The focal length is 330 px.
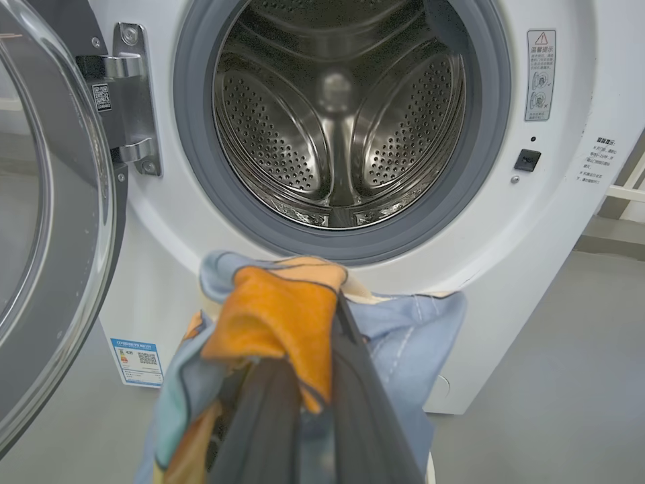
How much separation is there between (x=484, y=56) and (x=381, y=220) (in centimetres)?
21.0

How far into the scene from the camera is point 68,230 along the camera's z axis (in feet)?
0.701

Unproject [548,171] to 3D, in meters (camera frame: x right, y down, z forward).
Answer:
(0.247, -0.077, 0.353)

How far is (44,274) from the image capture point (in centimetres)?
22.0

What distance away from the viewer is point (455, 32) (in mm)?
306

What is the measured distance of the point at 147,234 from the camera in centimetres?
37.7

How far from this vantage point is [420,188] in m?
0.416

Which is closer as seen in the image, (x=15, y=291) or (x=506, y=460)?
(x=15, y=291)

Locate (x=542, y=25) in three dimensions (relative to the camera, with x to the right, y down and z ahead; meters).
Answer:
(0.198, -0.195, 0.281)

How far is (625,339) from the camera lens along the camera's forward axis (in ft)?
2.787

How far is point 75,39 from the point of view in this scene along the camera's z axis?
0.223 m

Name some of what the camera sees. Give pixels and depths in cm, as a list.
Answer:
- grey gasket [338, 246]: 41.9 cm

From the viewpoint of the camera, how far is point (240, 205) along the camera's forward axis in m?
0.384

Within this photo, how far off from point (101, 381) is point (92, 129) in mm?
562

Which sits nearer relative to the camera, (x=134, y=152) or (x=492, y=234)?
(x=134, y=152)

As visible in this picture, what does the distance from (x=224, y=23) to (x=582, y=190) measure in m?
0.400

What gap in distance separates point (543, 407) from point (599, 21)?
0.668 metres

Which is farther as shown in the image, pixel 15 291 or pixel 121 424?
pixel 121 424
